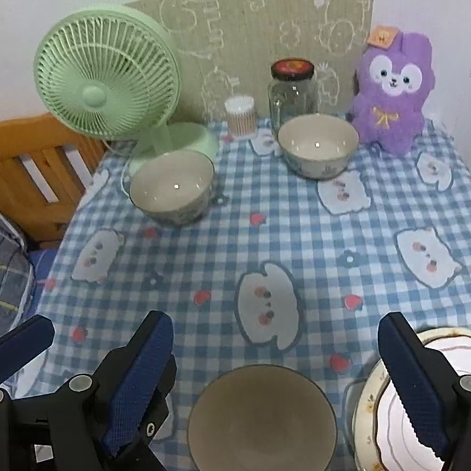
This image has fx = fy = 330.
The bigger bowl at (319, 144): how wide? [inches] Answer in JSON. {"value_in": 4.6}
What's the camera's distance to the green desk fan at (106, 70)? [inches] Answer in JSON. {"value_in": 12.5}
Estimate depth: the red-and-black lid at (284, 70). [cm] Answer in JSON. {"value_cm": 48.5}
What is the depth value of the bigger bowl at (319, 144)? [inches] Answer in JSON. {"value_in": 20.6}
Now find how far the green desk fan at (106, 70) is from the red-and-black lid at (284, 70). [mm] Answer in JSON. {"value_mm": 280}
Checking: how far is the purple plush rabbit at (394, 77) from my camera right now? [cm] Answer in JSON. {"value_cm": 47.4}
